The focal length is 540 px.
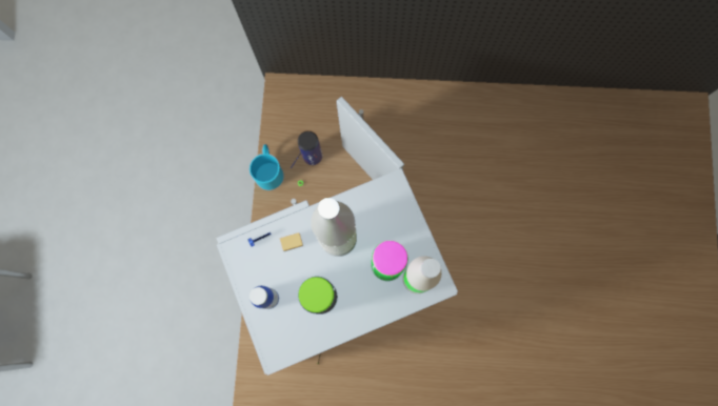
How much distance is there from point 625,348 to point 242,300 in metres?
0.954

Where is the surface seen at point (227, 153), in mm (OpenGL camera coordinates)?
(-598, 227, -2460)

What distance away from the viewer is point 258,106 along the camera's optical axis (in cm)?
250.6

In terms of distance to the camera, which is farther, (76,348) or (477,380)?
(76,348)

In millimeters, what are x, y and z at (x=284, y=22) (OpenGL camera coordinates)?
(-173, 417, -1265)

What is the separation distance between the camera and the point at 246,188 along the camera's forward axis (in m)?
2.423

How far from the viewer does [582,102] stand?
1499 millimetres

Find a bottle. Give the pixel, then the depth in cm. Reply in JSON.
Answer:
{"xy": [264, 297], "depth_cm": 97.4}

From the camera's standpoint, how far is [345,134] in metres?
1.335

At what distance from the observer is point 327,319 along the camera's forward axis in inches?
42.29

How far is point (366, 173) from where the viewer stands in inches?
57.48

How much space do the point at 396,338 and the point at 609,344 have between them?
529 mm

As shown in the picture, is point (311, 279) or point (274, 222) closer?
point (311, 279)

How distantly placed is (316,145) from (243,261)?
380 mm

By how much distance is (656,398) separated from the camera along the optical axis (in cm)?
133.2

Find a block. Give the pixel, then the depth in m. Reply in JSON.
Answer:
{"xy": [291, 242], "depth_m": 1.087}

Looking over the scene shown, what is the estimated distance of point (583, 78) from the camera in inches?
57.39

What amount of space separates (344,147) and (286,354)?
0.614 m

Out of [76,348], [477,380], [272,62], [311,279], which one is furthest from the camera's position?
[76,348]

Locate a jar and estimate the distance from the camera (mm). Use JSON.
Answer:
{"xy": [389, 260], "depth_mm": 966}
